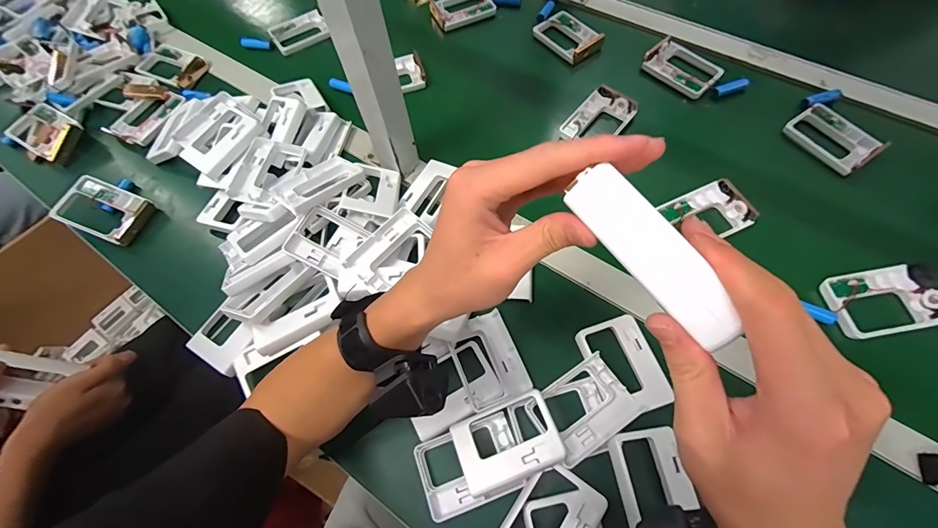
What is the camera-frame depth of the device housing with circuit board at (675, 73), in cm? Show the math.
Edges: (649, 49), (712, 87)
Actual size across the line of sight ≈ 10.6 cm
Apparent size = √((712 - 649)² + (87 - 49)²) = 74 px
Focal length ≈ 410 px
Depth = focal length × actual size / apparent size = 410 × 10.6 / 74 = 58.7 cm
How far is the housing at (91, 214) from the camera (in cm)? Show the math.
Edges: (63, 195), (143, 227)
Actual size across the line of sight ≈ 11.0 cm
Apparent size = √((143 - 63)² + (227 - 195)²) = 86 px
Depth = focal length × actual size / apparent size = 410 × 11.0 / 86 = 52.4 cm
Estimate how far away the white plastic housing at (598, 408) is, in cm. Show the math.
Edges: (563, 463), (640, 404)
Actual size across the line of sight ≈ 9.2 cm
Apparent size = √((640 - 563)² + (463 - 404)²) = 97 px
Depth = focal length × actual size / apparent size = 410 × 9.2 / 97 = 38.9 cm
